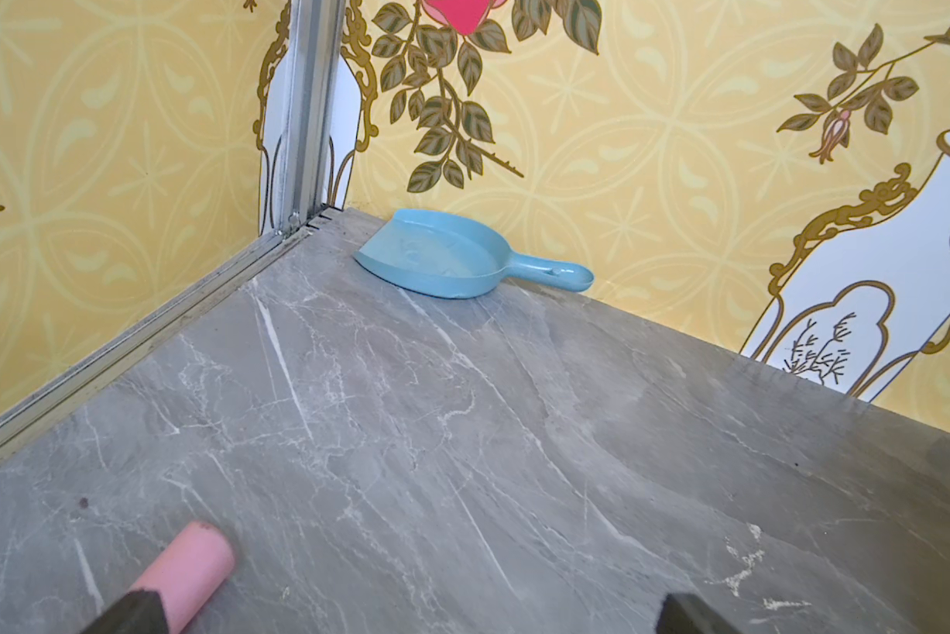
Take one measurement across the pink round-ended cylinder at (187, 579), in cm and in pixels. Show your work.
Real span ≈ 2.5 cm
Edge pixels: (160, 555), (210, 598)
Apparent span = sqrt((210 - 160)^2 + (598 - 555)^2) = 66 px
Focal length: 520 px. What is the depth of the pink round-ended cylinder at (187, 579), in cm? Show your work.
Depth = focal length * real span / apparent span = 520 * 2.5 / 66 = 19.7 cm
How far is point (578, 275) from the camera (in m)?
0.45
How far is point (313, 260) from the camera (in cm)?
44.5
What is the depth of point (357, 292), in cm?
42.1
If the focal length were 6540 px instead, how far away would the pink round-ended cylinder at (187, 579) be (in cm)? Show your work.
Depth = focal length * real span / apparent span = 6540 * 2.5 / 66 = 247.7 cm
